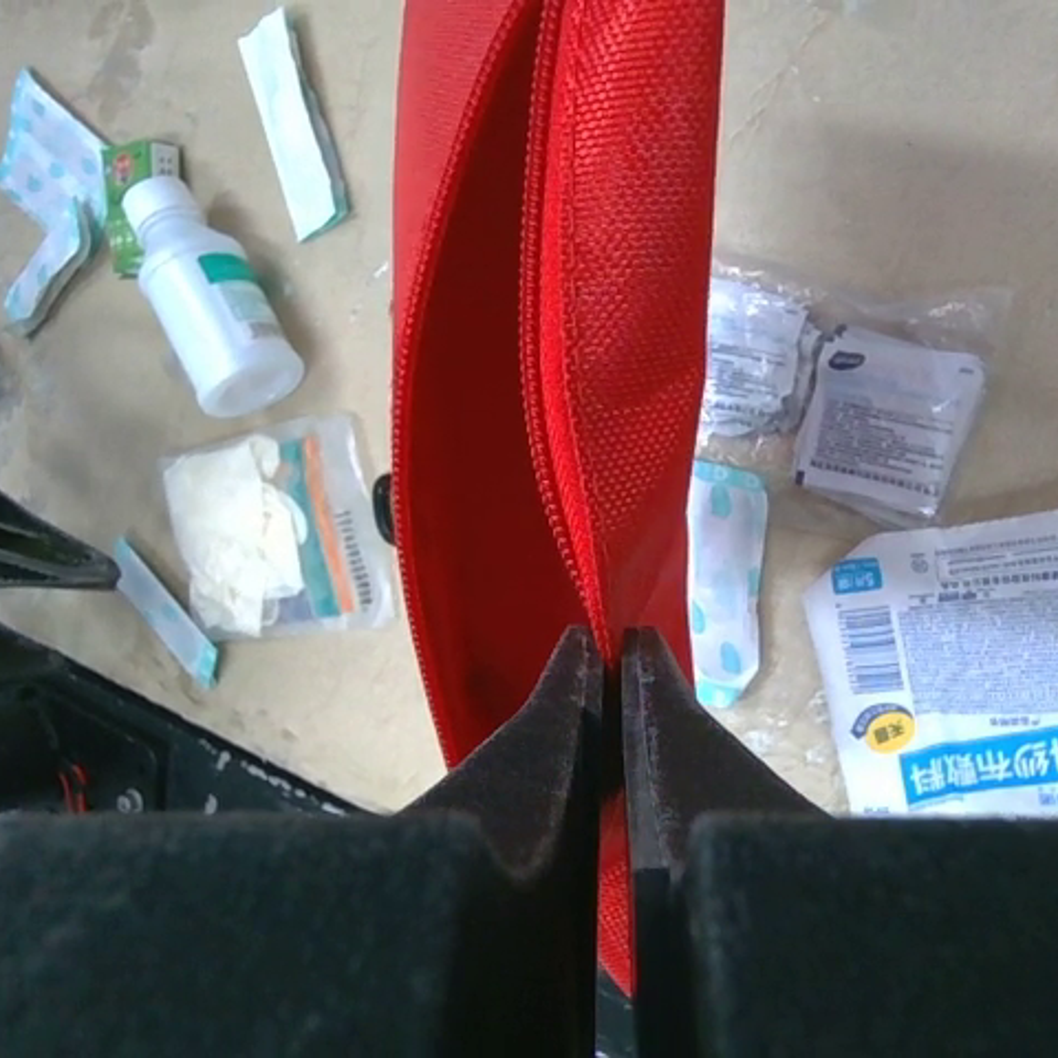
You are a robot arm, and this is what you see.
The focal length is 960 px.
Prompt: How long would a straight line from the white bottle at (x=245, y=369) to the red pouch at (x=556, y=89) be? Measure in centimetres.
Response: 30.9

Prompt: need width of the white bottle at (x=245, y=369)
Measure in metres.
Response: 0.042

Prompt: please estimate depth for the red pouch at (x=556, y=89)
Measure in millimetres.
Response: 113

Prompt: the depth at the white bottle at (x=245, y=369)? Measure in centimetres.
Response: 38.5

